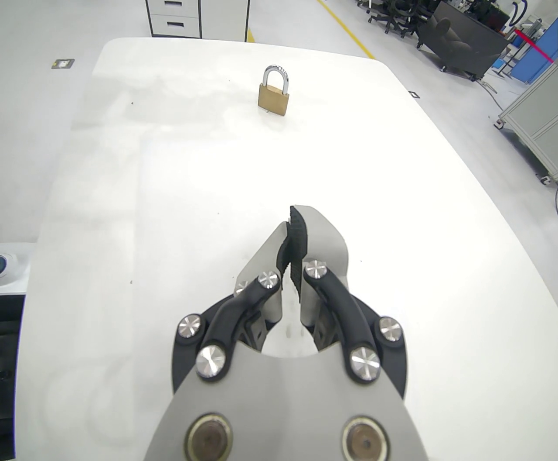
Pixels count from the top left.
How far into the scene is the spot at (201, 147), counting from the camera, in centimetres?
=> ~26.2 centimetres
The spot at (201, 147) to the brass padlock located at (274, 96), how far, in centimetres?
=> ~13.9 centimetres
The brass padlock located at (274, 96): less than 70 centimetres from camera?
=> Yes
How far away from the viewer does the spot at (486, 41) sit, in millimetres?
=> ~2465 millimetres
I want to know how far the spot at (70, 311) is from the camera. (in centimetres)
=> ~15.2 centimetres
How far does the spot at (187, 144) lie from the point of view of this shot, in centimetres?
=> ~26.1 centimetres
